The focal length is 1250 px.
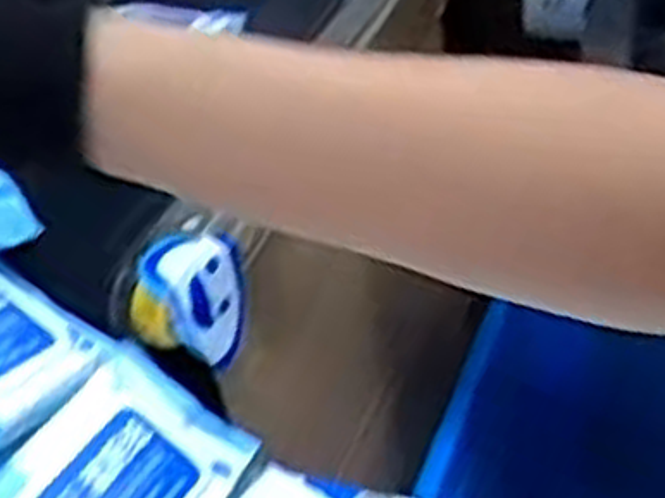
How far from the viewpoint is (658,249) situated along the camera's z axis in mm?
364

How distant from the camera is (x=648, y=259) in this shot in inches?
14.42

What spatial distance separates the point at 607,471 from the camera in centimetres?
143.7

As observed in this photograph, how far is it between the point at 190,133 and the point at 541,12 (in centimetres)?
56.1

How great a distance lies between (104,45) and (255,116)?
4.6 cm

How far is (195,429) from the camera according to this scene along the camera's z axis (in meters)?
0.714

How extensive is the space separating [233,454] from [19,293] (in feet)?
0.498

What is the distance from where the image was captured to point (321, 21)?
1262 mm

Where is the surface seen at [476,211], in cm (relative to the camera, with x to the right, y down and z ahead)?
(4.3, -1.1, 37.0)

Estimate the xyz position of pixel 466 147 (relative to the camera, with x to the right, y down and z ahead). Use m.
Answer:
(0.039, -0.029, 0.360)

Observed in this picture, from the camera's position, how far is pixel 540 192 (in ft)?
1.195

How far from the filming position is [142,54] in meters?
0.344

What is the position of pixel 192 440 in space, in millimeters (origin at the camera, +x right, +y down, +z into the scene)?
(-79, 108, 706)

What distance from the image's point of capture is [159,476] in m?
0.670

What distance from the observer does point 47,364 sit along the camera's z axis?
0.662m
